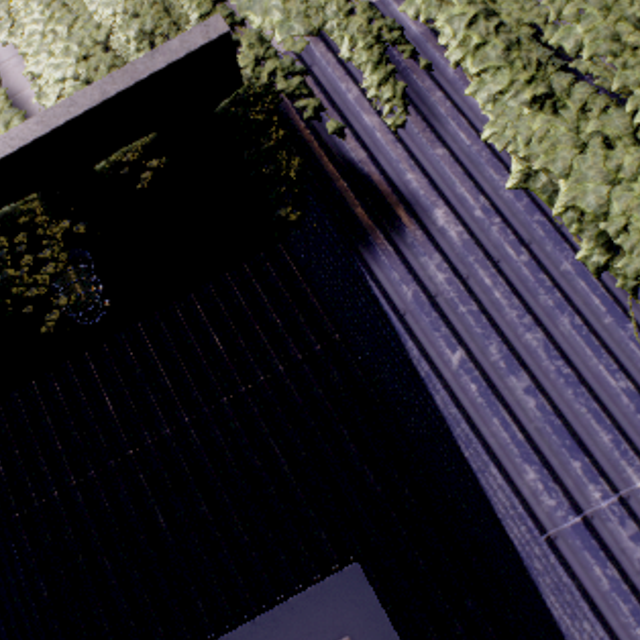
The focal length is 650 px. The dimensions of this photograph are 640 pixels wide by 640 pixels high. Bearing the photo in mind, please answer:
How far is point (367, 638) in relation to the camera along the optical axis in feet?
15.4

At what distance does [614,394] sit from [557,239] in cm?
72

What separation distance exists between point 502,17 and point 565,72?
43 cm

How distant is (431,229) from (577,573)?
156 centimetres

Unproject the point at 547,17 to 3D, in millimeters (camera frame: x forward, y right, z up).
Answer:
(3422, 1111, 1537)

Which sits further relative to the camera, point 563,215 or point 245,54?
point 245,54

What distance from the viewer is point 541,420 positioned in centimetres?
293

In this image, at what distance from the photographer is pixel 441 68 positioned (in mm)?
3455

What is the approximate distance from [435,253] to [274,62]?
1368mm

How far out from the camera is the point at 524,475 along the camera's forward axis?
287cm

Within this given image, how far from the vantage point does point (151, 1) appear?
11.7 ft

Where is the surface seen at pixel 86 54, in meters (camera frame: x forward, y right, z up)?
(3.43, -1.32, 1.49)

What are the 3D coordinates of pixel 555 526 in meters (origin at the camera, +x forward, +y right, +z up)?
(2.81, 0.91, -0.82)

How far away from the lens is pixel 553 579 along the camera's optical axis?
302 cm

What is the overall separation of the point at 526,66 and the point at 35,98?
103 inches

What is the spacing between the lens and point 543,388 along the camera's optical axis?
2972 millimetres

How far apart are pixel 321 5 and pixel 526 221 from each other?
164cm

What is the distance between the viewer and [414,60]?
344 cm

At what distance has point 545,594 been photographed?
335cm
